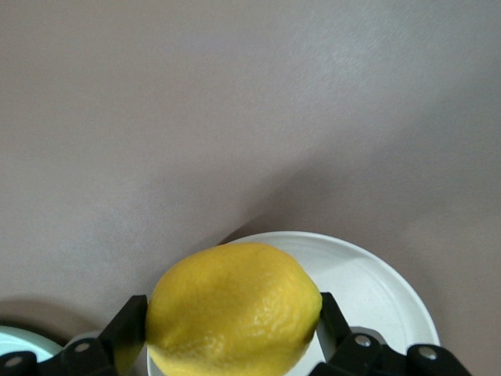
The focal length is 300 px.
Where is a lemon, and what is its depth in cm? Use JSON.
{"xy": [233, 309], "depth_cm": 11.8}
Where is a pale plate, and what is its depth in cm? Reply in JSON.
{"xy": [369, 282], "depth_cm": 19.7}
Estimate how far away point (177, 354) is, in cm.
11.7
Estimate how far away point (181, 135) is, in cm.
20.4
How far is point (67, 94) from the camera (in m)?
0.21
